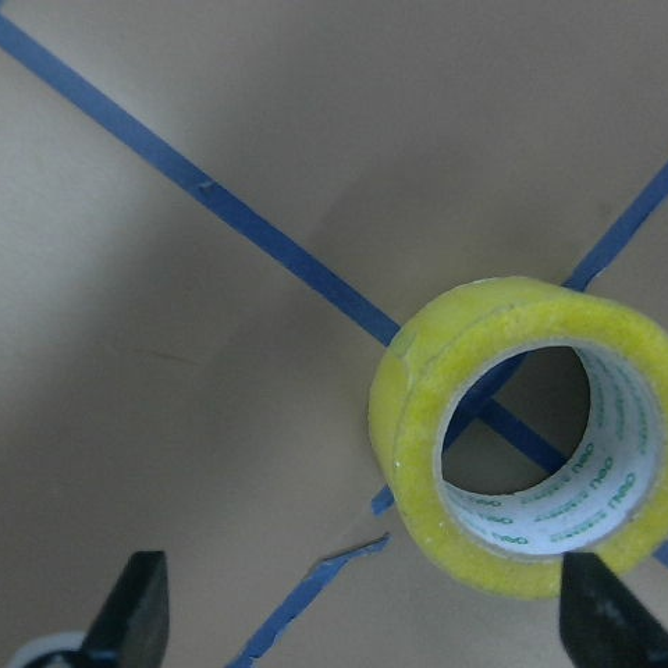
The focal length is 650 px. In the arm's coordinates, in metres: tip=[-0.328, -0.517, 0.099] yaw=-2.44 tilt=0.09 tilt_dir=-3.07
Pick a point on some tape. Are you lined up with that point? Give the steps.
Tape: pixel (621, 493)
Going straight down, the gripper lands at: (321, 434)
Offset right in the picture ≈ 0.106 m
Offset up in the picture ≈ -0.015 m
Picture right, in the arm's axes = (cos(yaw), sin(yaw)) = (cos(-2.44), sin(-2.44)) = (-0.764, -0.645)
Picture up, in the arm's axes = (-sin(yaw), cos(yaw)) = (0.645, -0.764)
Move = offset right × picture right + offset up × picture up = 0.106 × (-0.764, -0.645) + (-0.015) × (0.645, -0.764) = (-0.091, -0.057) m
New position = tip + move = (-0.328, -0.517) + (-0.091, -0.057) = (-0.419, -0.574) m
Length of the move = √((-0.091)² + (-0.057)²) = 0.107 m
Lined up (within 0.02 m)? 0.107 ≥ 0.02, so no
